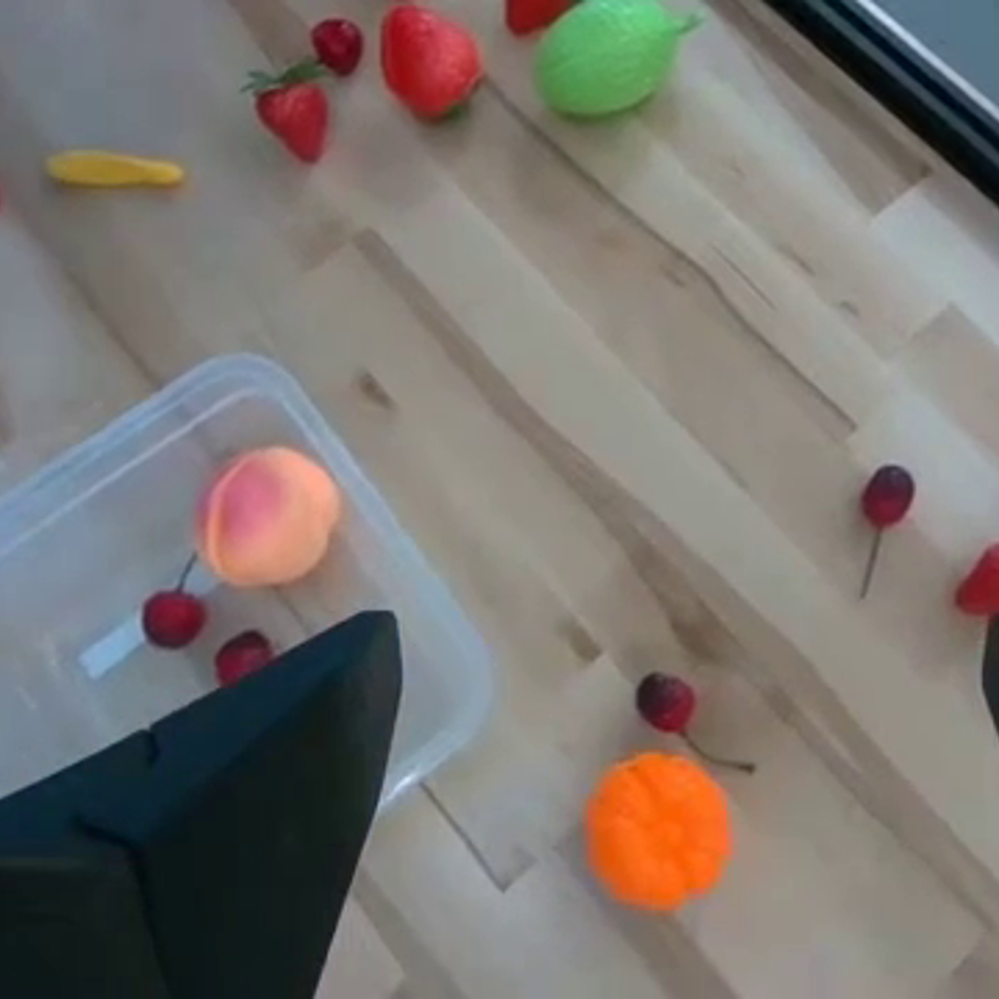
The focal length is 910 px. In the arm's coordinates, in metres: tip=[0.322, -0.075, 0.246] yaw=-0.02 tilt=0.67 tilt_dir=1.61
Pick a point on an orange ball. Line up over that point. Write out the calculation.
Orange ball: pixel (653, 817)
Where the gripper would land: (694, 747)
Gap right in the image ≈ -0.015 m
Gap up in the image ≈ -0.025 m
Image right, in the arm's axes = (cos(yaw), sin(yaw)) = (cos(-0.02), sin(-0.02)) = (1.000, -0.020)
Image up, in the arm's axes = (-sin(yaw), cos(yaw)) = (0.020, 1.000)
Move = gap right × image right + gap up × image up = -0.015 × (1.000, -0.020) + (-0.025) × (0.020, 1.000) = (-0.015, -0.025) m
New position = tip + move = (0.322, -0.075) + (-0.015, -0.025) = (0.307, -0.100) m
Distance to move = √((-0.015)² + (-0.025)²) = 0.029 m
Already lined up (within 0.02 m)? 0.029 ≥ 0.02, so no
